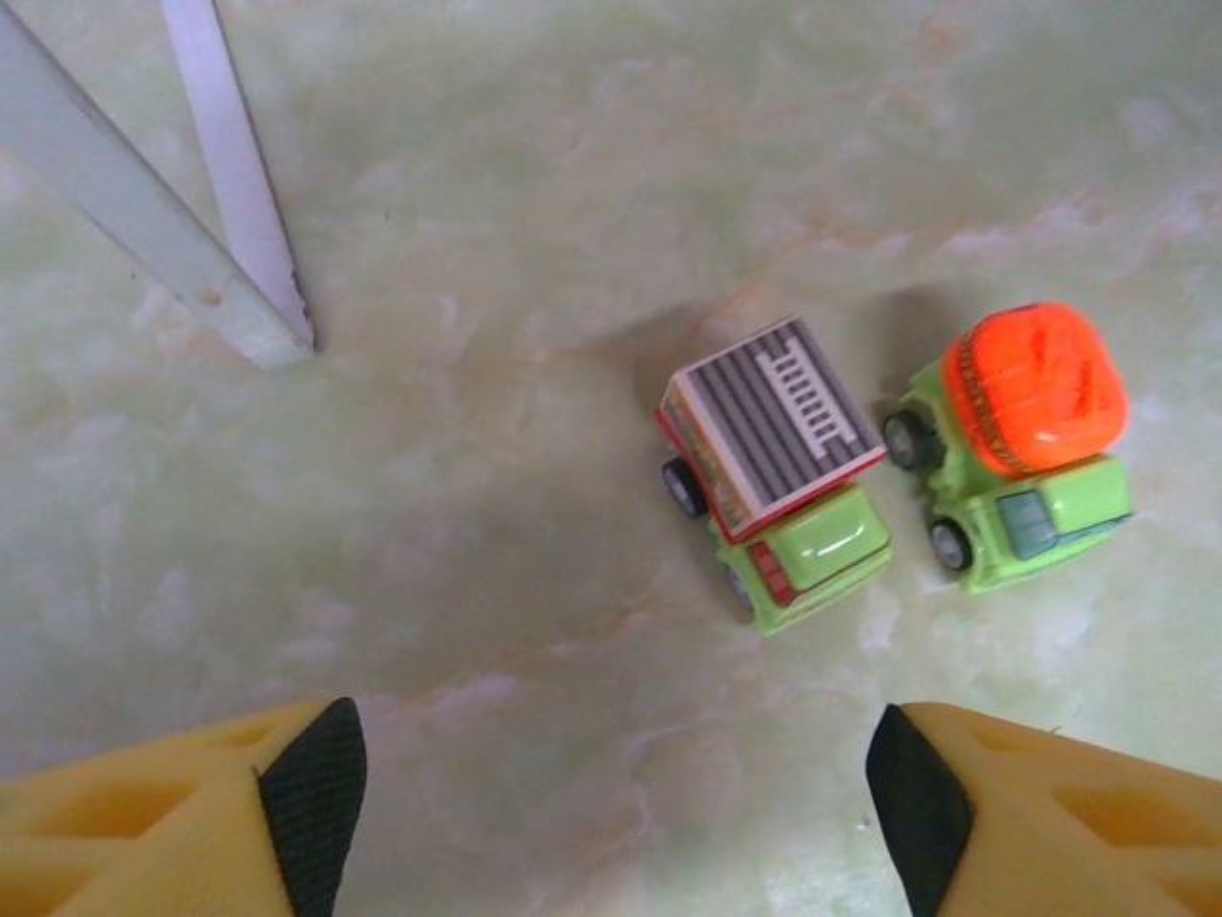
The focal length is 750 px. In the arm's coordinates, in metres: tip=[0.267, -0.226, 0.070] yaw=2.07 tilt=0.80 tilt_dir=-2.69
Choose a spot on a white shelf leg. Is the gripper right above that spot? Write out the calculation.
White shelf leg: pixel (239, 193)
Where the gripper would land: (605, 689)
Error right in the picture ≈ -0.087 m
Error up in the picture ≈ 0.106 m
Picture right, in the arm's axes = (cos(yaw), sin(yaw)) = (cos(2.07), sin(2.07)) = (-0.479, 0.878)
Picture up, in the arm's axes = (-sin(yaw), cos(yaw)) = (-0.878, -0.479)
Move = error right · picture right + error up · picture up = -0.087 · (-0.479, 0.878) + 0.106 · (-0.878, -0.479) = (-0.051, -0.127) m
Goal = tip + move = (0.267, -0.226) + (-0.051, -0.127) = (0.216, -0.353) m
Length of the move = √((-0.051)² + (-0.127)²) = 0.137 m
Lined up (within 0.02 m)? 0.137 ≥ 0.02, so no
